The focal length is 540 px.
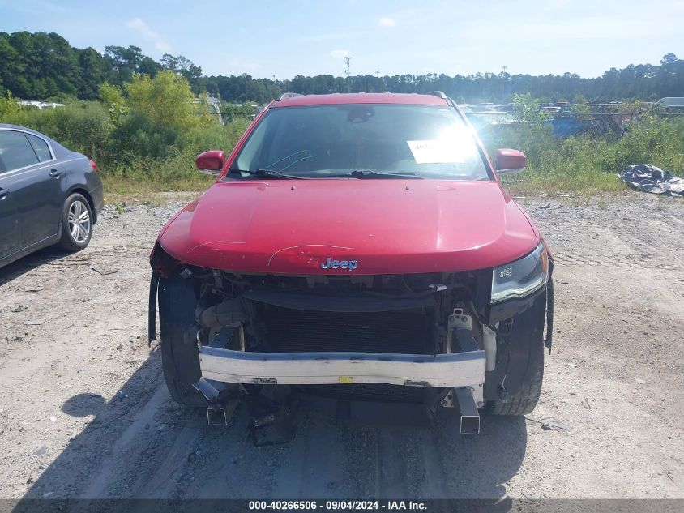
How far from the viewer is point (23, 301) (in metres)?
4.97

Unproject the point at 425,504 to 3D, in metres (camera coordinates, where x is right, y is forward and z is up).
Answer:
(0.38, 2.43, -1.11)

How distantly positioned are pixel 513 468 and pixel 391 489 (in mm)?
642

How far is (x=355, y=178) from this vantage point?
3229 mm

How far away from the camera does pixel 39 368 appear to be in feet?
12.3

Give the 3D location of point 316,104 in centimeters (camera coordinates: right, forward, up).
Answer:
(-19, 407, 114)

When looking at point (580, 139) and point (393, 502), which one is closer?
point (393, 502)

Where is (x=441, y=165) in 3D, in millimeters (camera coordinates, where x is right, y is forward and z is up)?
(616, 3362, 563)

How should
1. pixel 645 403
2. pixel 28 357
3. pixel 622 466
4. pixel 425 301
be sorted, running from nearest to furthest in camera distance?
1. pixel 425 301
2. pixel 622 466
3. pixel 645 403
4. pixel 28 357

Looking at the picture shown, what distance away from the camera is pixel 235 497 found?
2.48m

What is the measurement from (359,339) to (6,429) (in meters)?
2.12

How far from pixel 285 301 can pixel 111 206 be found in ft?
26.5

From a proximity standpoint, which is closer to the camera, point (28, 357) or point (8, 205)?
point (28, 357)

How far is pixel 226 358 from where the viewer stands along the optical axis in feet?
7.39

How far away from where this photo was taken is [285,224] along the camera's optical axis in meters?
2.50

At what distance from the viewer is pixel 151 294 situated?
2777 mm

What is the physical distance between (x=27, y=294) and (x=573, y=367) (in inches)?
189

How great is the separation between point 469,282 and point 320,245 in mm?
671

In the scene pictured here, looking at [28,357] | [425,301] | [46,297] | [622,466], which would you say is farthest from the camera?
[46,297]

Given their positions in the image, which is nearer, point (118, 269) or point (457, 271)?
point (457, 271)

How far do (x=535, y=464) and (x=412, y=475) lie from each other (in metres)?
0.63

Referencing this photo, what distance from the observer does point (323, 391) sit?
261 cm

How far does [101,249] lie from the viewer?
260 inches
